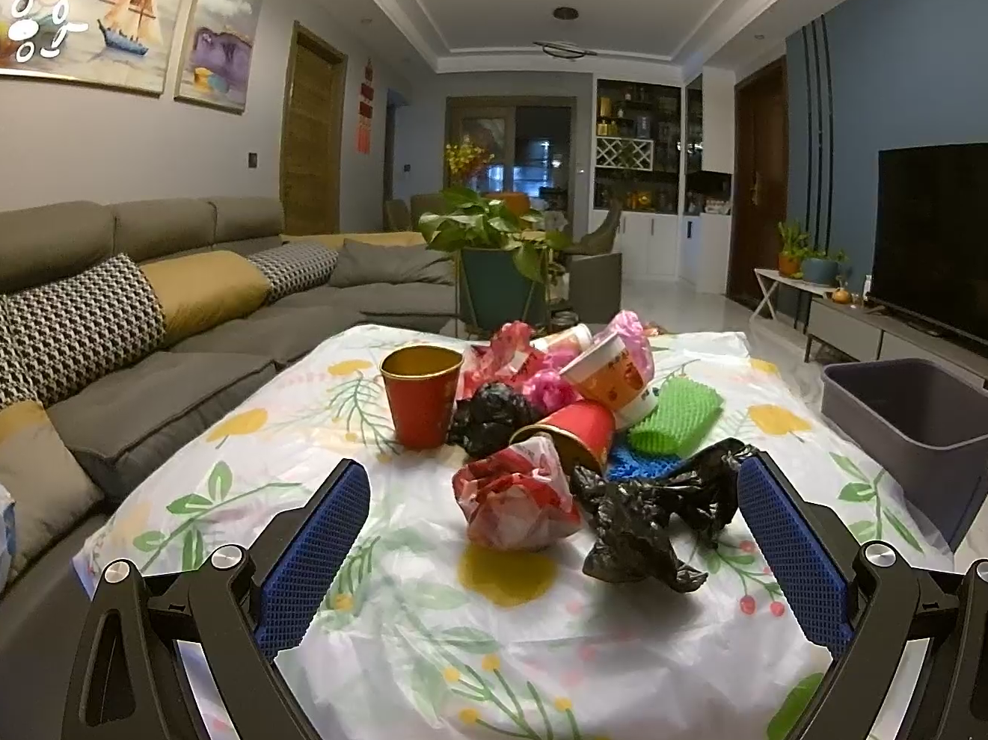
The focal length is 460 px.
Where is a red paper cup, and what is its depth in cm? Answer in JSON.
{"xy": [419, 415], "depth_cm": 39.9}
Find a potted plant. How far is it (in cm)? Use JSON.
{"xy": [503, 256], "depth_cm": 80.5}
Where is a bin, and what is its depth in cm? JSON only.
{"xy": [923, 421], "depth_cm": 49.4}
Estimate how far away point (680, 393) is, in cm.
46.2
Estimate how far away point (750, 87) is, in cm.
369.4
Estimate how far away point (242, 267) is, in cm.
154.8
